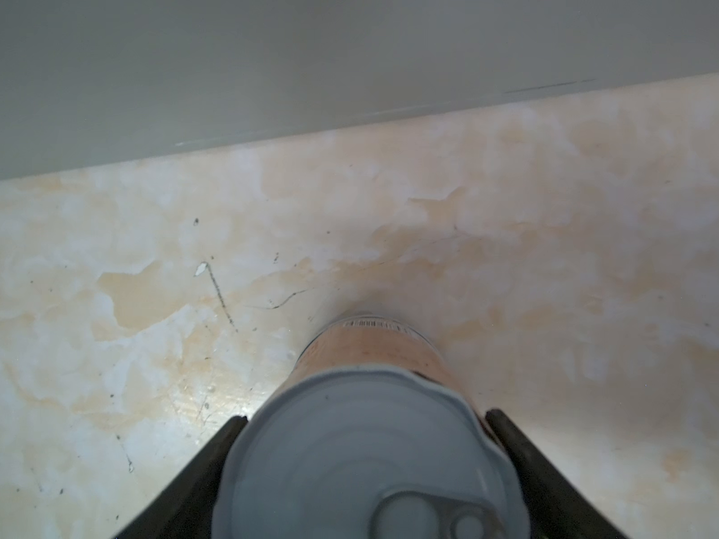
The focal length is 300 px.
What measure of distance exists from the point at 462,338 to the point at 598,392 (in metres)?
0.068

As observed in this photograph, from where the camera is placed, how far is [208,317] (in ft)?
0.478

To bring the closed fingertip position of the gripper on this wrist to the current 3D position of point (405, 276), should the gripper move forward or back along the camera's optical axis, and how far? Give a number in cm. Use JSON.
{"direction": "forward", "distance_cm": 4.7}

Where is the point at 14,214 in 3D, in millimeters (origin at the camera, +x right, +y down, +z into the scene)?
(-165, -25, 147)

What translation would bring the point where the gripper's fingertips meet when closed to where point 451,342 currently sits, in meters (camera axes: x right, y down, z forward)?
(0.042, -0.014, 0.046)

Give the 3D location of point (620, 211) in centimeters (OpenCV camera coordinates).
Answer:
(12.5, -2.6, 14.1)

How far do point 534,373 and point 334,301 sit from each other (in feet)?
0.325

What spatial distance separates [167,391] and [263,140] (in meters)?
0.120

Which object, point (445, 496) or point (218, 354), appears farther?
point (218, 354)

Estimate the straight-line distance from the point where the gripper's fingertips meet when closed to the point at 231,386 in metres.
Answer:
0.078

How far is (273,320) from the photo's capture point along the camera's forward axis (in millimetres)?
145

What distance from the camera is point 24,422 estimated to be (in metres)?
0.148

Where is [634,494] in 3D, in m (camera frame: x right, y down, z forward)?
(0.128, 0.097, 0.142)

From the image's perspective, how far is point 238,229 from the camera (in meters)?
0.145

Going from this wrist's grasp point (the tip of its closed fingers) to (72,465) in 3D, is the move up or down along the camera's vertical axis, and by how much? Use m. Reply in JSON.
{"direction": "down", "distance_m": 0.039}

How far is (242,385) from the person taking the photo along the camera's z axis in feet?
0.477

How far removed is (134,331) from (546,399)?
0.196 m

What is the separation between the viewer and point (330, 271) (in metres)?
0.144

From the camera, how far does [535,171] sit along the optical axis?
0.141 m

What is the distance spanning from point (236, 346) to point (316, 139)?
0.326 ft

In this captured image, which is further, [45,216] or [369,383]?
[45,216]

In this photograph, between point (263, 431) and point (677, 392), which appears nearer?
point (263, 431)

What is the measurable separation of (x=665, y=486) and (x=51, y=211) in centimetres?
31.3

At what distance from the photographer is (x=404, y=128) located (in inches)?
5.60

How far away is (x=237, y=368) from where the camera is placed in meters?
0.145
